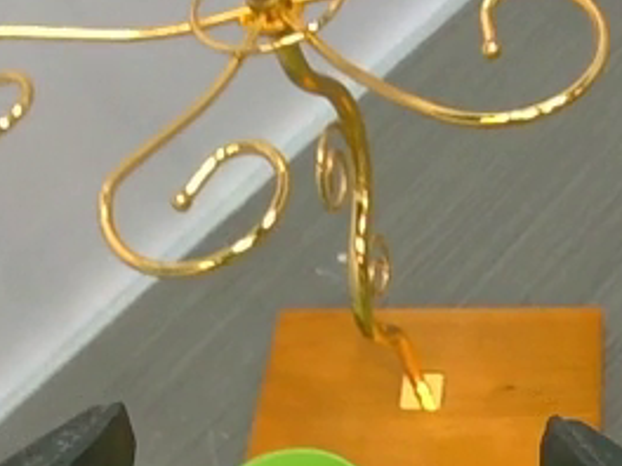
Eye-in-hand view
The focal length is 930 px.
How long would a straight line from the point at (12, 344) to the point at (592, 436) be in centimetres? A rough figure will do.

61 cm

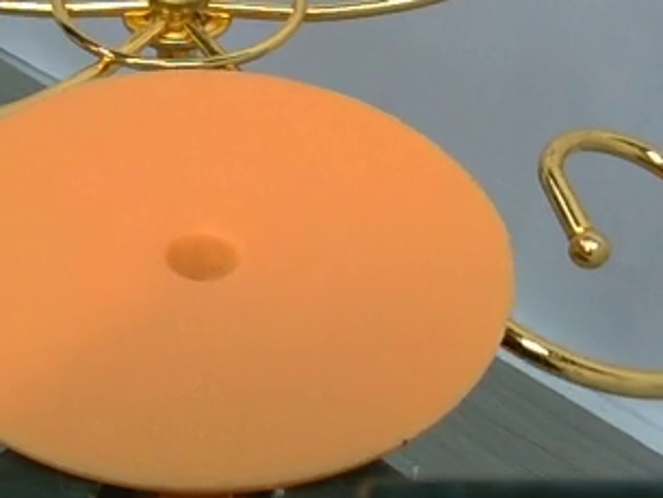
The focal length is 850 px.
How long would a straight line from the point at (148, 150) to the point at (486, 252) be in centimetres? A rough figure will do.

5 cm

